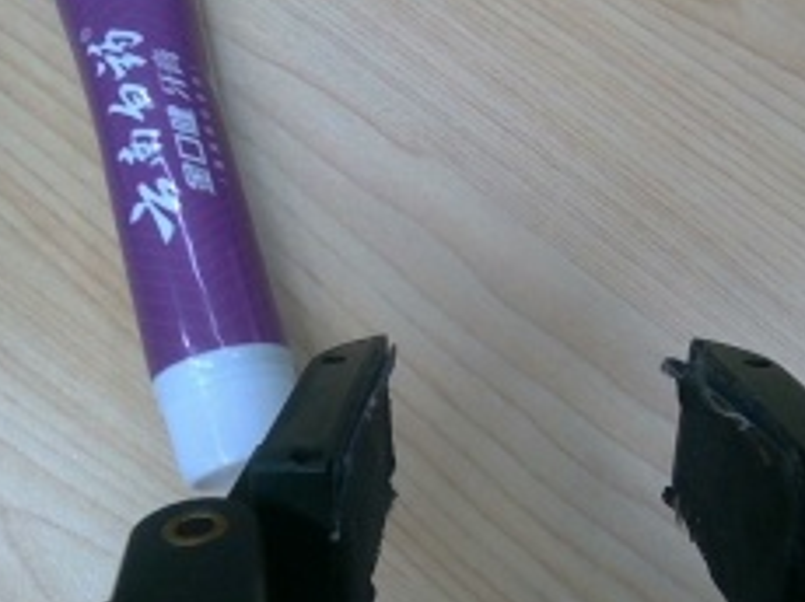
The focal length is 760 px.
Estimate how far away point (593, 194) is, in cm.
19.9
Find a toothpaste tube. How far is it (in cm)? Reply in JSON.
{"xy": [222, 372], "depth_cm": 15.0}
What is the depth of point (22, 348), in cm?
17.7
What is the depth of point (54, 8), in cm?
19.6
